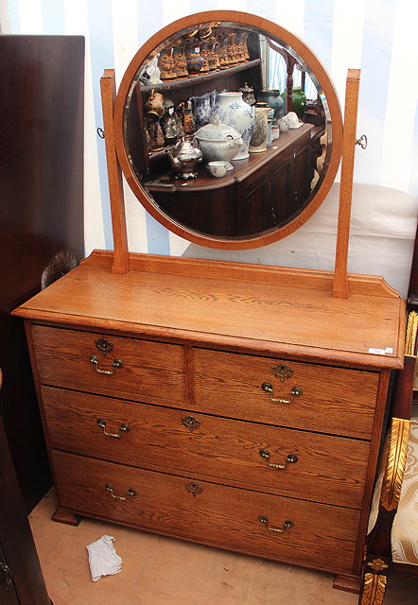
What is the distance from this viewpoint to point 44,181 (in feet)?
6.40

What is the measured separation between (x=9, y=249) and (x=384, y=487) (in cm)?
130

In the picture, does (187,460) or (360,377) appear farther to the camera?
(187,460)

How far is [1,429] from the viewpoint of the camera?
1.14 m

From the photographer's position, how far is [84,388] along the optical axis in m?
1.87

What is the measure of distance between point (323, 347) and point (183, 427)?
525 mm

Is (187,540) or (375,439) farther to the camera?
(187,540)

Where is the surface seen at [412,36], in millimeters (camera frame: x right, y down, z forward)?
(550, -718, 1597)

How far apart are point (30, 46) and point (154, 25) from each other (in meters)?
0.38

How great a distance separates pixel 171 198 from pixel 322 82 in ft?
1.89

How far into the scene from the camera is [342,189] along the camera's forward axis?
65.6 inches

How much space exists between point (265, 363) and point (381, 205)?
0.62 m

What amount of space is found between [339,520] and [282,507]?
6.8 inches

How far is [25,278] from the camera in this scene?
196cm

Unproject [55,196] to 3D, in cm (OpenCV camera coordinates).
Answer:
(-52, -36, 200)

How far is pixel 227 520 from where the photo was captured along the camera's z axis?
6.22ft

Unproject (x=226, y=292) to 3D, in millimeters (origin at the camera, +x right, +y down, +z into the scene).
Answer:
(55, -31, 1846)

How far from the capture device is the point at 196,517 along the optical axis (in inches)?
76.0

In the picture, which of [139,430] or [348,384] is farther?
[139,430]

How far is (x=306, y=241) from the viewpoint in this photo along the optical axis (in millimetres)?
1919

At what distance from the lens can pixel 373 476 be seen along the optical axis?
5.41ft
